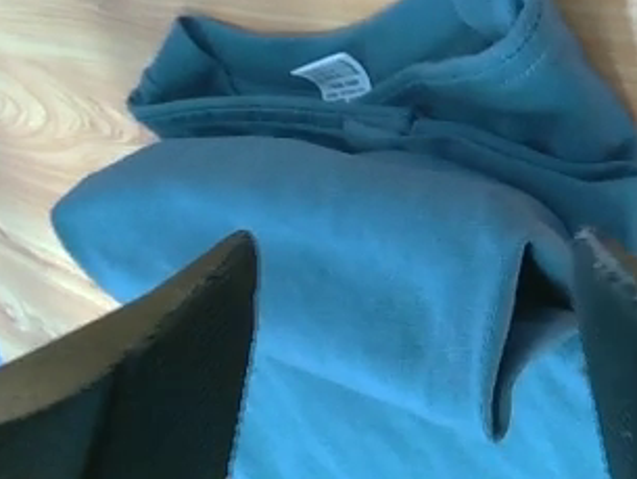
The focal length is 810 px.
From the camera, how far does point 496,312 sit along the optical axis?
178mm

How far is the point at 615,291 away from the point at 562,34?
0.347 feet

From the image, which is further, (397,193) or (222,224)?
(222,224)

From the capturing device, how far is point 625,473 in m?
0.107

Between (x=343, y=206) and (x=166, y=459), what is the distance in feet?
0.418

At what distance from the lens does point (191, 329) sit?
0.341ft

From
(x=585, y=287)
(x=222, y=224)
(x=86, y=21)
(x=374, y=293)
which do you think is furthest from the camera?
(x=86, y=21)

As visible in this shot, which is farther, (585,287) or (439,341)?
(439,341)

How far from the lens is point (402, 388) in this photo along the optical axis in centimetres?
20.1

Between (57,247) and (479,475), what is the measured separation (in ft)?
1.203

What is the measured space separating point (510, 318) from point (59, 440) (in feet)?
0.417

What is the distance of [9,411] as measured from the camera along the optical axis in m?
0.072

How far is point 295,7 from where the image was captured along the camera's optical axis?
28.7 cm

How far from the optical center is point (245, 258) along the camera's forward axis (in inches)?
5.17

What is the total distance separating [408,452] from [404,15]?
150mm

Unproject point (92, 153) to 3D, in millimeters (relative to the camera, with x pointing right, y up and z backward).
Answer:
(-121, 47, -453)

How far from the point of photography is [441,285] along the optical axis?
0.189 m

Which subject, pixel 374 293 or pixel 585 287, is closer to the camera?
pixel 585 287

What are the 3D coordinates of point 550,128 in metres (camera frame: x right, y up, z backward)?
(0.062, 0.030, -0.212)

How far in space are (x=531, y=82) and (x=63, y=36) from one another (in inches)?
11.21

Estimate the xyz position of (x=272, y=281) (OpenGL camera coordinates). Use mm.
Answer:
(-12, -11, -235)

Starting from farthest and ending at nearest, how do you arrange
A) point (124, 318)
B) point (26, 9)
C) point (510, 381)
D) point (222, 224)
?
point (26, 9)
point (222, 224)
point (510, 381)
point (124, 318)

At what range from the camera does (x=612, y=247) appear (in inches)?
4.88
